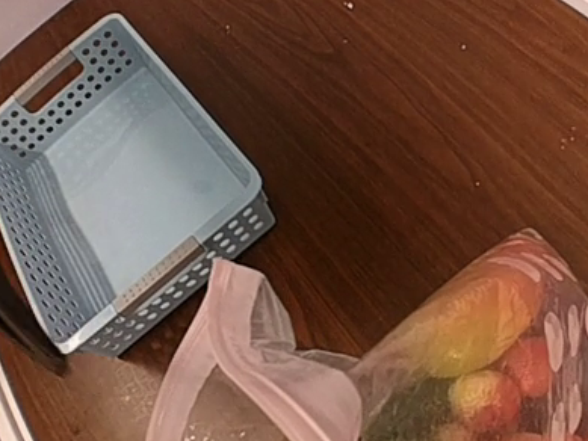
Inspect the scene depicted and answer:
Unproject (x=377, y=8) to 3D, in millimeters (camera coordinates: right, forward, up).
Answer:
(87, 516, 229)

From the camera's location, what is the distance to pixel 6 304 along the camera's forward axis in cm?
15.3

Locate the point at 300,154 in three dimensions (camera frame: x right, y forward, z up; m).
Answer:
(0.005, 0.464, 0.060)

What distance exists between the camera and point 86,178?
1.675 ft

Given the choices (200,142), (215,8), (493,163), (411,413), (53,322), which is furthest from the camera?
(215,8)

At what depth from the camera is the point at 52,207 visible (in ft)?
1.662

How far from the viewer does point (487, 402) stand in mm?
250

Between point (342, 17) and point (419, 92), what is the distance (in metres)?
0.135

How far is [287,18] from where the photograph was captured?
54.0cm

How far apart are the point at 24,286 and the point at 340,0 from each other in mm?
431

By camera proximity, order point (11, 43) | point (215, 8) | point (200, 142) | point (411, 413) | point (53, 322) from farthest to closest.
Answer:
point (11, 43)
point (215, 8)
point (200, 142)
point (53, 322)
point (411, 413)

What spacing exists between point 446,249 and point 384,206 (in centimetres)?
6.4

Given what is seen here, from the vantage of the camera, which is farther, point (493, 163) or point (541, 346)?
point (493, 163)

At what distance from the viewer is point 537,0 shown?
0.474 m

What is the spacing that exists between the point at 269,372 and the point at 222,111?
43.3 centimetres

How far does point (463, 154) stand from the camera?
424 mm

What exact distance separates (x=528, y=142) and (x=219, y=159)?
28.2 centimetres

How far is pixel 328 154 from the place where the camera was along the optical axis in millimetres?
457

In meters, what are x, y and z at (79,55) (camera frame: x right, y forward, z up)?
(-0.230, 0.493, 0.171)

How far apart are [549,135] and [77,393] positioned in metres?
0.483

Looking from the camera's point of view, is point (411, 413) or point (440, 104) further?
point (440, 104)

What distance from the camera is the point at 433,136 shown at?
438 mm

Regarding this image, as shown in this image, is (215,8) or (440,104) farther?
(215,8)
